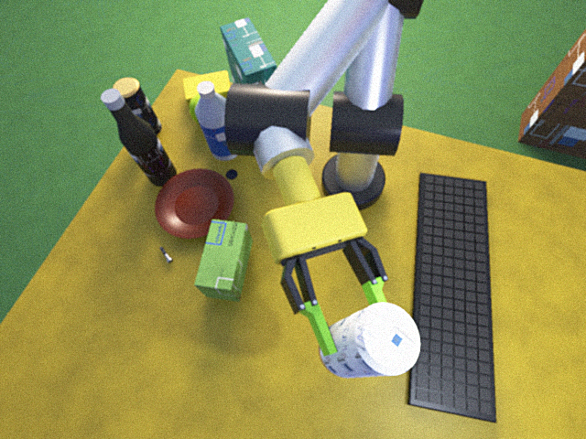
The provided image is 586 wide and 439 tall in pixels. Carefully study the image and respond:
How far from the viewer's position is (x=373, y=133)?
1.797 feet

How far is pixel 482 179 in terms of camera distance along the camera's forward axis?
29.51 inches

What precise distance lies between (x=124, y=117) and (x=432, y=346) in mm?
634

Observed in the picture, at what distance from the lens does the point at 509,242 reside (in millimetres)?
688

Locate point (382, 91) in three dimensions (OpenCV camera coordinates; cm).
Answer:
(13.0, -18.7, 53.1)

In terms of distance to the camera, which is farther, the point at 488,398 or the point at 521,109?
the point at 521,109

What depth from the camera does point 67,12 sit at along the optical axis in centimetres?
208.2

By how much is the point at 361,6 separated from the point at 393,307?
36.8 centimetres

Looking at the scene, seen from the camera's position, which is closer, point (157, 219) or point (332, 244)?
point (332, 244)

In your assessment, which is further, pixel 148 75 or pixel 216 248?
pixel 148 75

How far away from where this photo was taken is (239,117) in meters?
0.459

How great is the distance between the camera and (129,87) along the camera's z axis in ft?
2.366

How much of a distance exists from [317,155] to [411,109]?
3.491 ft

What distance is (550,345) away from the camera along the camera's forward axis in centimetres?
60.7

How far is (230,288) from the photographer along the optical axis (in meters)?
0.590

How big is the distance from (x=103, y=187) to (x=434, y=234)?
2.245 ft

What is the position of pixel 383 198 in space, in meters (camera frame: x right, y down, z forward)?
(0.183, -0.042, 0.740)
